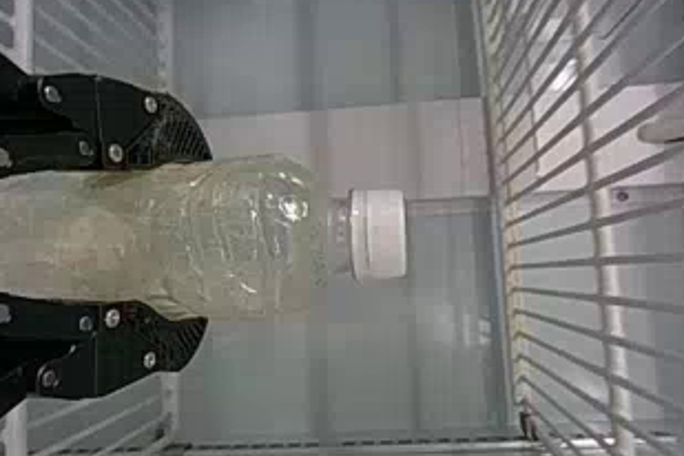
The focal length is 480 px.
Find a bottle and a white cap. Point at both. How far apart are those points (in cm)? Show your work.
Bottle: at (215, 240), depth ~ 14.6 cm
White cap: at (379, 206), depth ~ 15.6 cm
Difference across the image ~ 5.1 cm
Depth difference = 15.6 - 14.6 = 1.0 cm
Distance = sqrt(difference across the image**2 + depth difference**2) = sqrt(5.1**2 + 1.0**2) = 5.2 cm
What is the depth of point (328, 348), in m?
0.412
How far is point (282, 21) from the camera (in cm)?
43.7
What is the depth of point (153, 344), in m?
0.149
